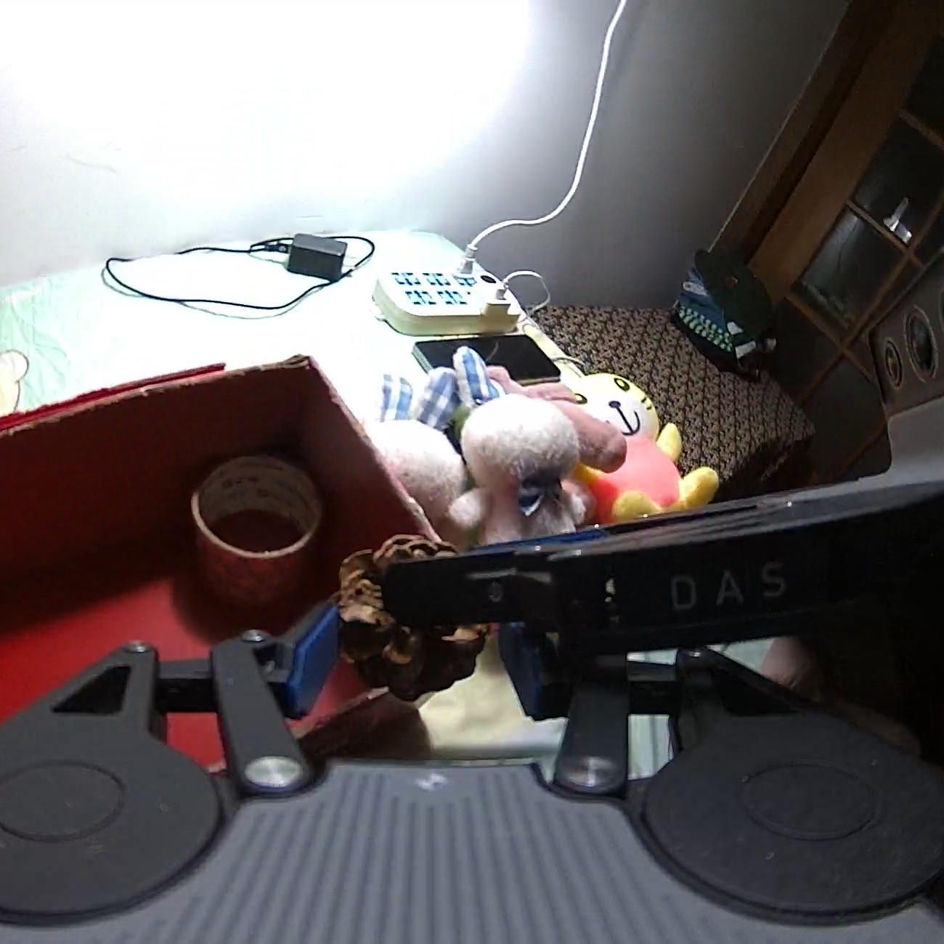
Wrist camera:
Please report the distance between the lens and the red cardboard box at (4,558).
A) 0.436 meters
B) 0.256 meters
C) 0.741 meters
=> B)
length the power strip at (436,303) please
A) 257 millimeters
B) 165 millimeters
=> B)
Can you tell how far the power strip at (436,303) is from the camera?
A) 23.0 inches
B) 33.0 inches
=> A)
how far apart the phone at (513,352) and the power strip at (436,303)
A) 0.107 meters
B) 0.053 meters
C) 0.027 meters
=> A)
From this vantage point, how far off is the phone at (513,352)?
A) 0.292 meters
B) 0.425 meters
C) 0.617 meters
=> C)
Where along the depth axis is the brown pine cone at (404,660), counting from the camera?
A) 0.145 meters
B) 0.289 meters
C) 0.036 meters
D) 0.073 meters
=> A)
